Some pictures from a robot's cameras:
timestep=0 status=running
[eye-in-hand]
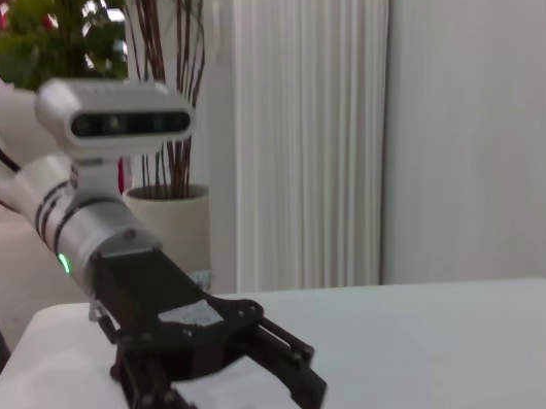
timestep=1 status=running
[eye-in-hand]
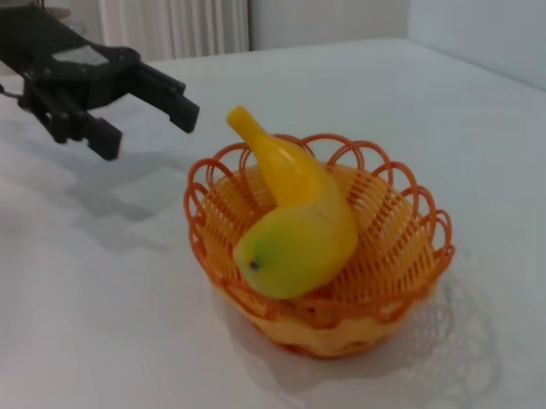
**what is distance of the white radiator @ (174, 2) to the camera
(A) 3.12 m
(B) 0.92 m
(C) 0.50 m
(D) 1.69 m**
(D)

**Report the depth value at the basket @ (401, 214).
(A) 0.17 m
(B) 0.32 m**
(B)

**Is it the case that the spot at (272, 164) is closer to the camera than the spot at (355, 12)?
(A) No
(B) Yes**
(B)

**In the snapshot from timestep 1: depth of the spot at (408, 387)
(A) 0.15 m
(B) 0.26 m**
(B)

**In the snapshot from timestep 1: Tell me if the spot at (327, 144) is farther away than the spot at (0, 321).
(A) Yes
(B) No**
(A)

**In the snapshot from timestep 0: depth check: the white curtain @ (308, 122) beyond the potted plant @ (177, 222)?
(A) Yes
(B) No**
(B)

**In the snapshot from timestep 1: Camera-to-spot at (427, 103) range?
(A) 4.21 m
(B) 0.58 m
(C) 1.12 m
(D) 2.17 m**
(B)

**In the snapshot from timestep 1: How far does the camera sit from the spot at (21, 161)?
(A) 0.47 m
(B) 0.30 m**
(A)

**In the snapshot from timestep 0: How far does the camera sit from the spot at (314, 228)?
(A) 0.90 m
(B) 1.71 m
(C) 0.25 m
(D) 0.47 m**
(B)

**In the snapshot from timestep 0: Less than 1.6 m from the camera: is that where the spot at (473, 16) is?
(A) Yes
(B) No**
(A)

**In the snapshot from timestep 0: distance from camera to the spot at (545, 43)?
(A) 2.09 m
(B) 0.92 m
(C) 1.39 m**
(B)

